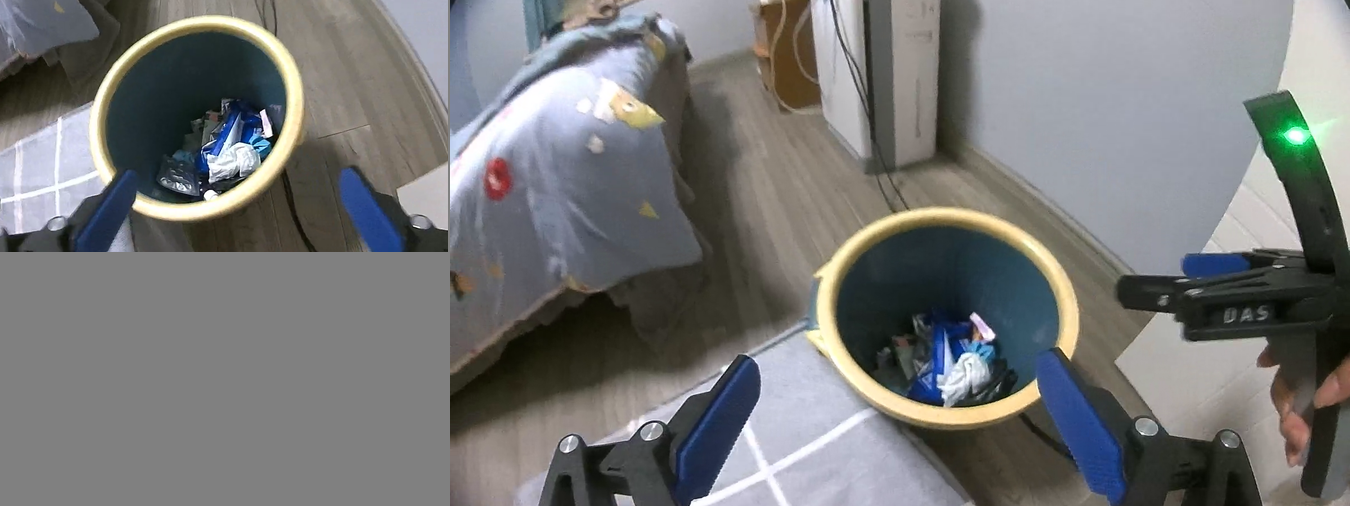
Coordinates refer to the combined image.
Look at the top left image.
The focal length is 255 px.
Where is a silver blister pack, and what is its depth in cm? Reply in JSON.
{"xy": [178, 180], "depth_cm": 37.5}
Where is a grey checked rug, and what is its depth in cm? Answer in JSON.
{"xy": [35, 174], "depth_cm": 30.4}
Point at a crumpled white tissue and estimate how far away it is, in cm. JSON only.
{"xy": [234, 161], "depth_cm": 39.7}
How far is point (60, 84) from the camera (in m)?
0.73
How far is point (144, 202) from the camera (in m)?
0.22
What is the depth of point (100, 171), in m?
0.25
